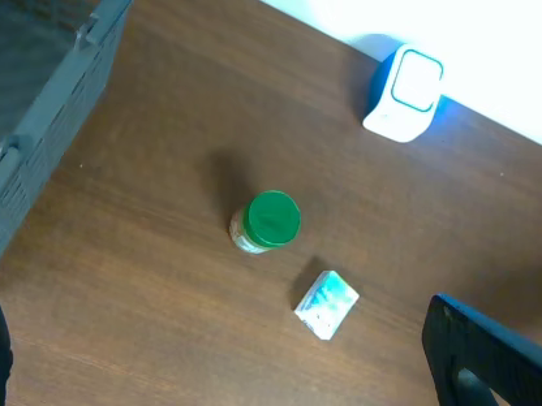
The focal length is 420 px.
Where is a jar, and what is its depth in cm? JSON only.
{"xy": [265, 223], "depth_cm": 49.9}
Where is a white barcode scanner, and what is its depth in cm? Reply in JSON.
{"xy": [404, 95], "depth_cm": 63.7}
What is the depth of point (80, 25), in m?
0.55
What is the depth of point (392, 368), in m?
0.57
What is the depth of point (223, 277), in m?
0.55
